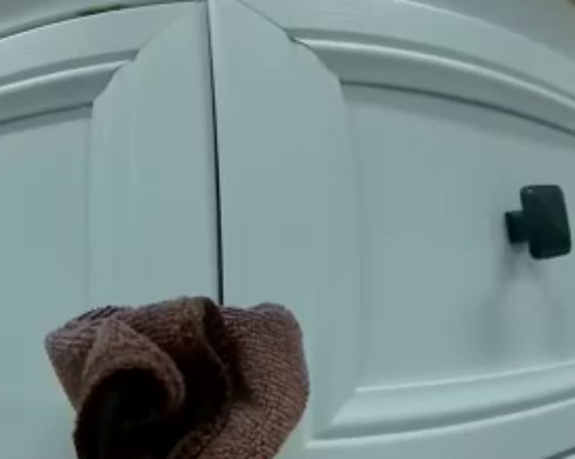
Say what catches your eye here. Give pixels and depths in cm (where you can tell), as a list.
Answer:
- black knob (542, 220)
- cloth (188, 392): 6.9 cm

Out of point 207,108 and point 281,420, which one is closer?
point 281,420

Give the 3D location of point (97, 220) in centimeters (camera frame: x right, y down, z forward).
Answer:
(-7.2, -0.6, 11.0)

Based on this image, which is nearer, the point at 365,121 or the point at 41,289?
the point at 41,289

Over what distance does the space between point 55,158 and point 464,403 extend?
203 millimetres

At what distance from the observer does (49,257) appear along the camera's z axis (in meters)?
0.103

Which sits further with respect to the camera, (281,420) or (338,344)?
(338,344)

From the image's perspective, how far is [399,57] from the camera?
0.474 ft

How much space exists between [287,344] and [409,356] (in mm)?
67

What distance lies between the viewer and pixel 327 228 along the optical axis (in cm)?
12.5

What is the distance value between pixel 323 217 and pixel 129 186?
2.94 inches

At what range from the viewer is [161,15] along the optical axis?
0.129 meters

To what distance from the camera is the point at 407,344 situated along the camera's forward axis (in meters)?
0.127

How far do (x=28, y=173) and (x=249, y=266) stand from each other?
0.102m

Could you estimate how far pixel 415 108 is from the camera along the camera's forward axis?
148mm

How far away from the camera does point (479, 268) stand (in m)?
0.143

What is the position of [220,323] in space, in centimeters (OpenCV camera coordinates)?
(-1.7, 2.4, 7.8)

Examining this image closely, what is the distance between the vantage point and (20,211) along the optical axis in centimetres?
10.4
